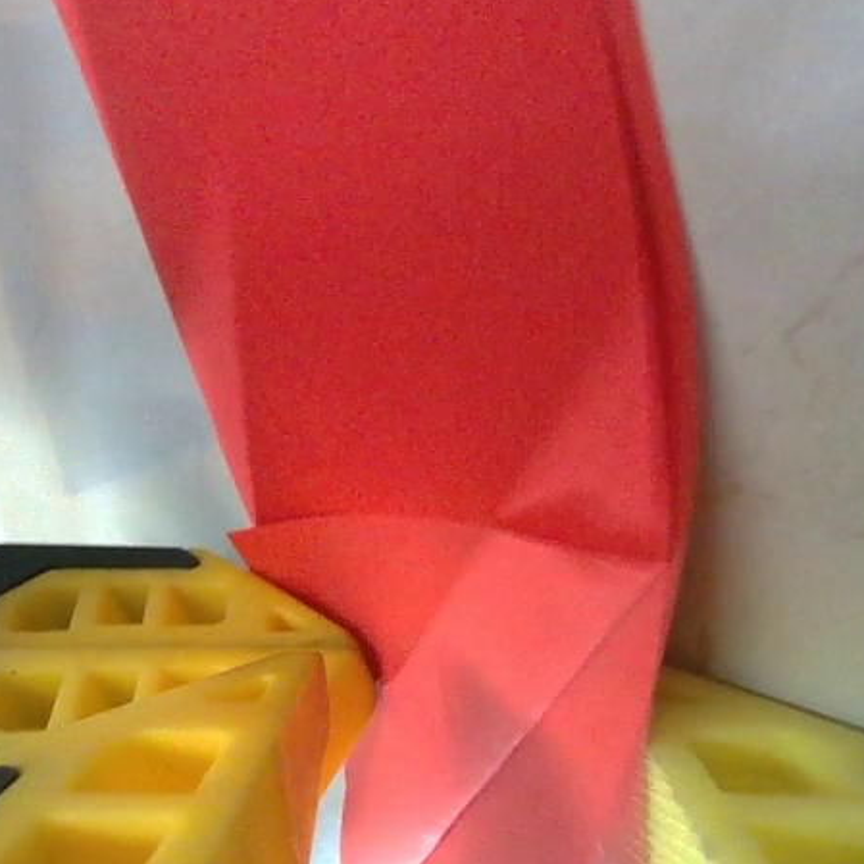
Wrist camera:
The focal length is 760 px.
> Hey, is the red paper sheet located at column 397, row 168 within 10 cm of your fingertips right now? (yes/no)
yes
